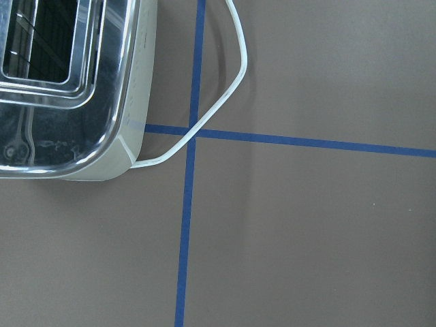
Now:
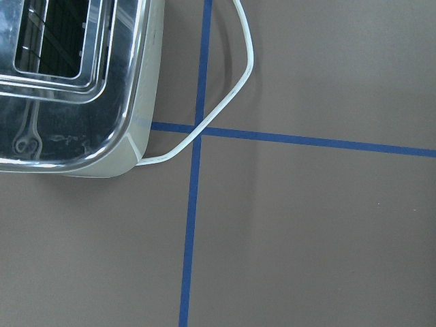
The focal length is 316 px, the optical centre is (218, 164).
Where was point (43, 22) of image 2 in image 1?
[33, 27]
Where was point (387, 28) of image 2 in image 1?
[381, 29]
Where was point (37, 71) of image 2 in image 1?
[26, 76]
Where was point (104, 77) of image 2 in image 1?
[93, 81]
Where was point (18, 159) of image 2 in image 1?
[7, 165]
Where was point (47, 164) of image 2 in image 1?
[37, 170]
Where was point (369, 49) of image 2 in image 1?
[363, 49]
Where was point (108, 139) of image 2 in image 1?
[98, 144]
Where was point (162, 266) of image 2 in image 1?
[157, 269]
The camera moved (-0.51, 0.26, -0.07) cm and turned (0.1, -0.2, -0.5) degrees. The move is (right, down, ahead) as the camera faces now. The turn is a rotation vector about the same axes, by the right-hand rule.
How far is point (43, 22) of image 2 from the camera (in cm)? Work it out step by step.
Match in image 1: (33, 27)
Lens distortion: small
Without the rotation = (33, 27) rotated by (-0.1, 0.2, 0.5) degrees = (36, 26)
Shift in x = 36 − 43 = -7 px, too small to triangulate
Depth ≈ 21.5 cm
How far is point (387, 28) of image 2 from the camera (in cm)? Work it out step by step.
Match in image 1: (381, 29)
Lens distortion: small
Without the rotation = (381, 29) rotated by (-0.1, 0.2, 0.5) degrees = (383, 31)
Shift in x = 383 − 387 = -4 px, too small to triangulate
Depth ≈ 42.5 cm
